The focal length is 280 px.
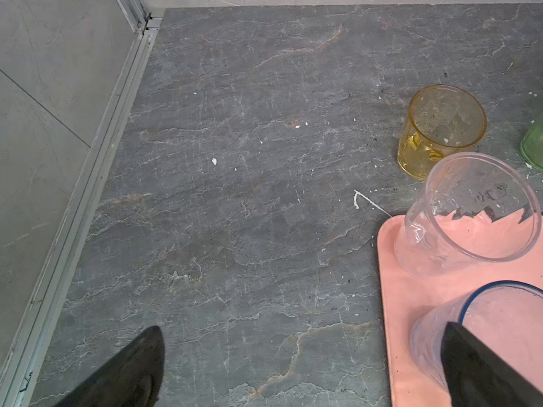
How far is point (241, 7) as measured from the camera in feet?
1.73

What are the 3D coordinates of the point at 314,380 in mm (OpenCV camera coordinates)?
(46, 169, 293)

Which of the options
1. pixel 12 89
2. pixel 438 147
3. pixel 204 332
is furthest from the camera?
pixel 12 89

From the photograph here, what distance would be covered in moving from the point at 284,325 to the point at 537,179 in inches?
14.68

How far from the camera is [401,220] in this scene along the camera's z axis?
0.33m

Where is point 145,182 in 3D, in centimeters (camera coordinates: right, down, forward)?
(-17.0, -2.9, 40.9)

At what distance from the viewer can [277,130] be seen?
1.354 ft

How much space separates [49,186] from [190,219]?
22.1 centimetres

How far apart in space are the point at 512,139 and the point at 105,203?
57.3cm

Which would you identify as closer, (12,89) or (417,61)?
(12,89)

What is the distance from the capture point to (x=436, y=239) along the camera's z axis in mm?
197

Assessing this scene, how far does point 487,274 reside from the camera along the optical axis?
29.8 cm

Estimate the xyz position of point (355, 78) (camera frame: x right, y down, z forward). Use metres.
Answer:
(0.139, -0.191, 0.431)

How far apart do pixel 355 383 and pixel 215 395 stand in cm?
14.3

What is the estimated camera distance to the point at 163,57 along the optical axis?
0.50 meters

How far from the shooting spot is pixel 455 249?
7.25 inches

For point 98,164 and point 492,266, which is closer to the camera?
point 492,266

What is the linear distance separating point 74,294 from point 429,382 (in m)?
0.40

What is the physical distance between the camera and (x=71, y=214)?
0.46 metres

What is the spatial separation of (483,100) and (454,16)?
7.32 inches

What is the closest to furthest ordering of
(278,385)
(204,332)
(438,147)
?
(438,147) < (278,385) < (204,332)

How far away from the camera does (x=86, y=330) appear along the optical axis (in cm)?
34.7

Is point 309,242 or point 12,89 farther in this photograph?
point 12,89
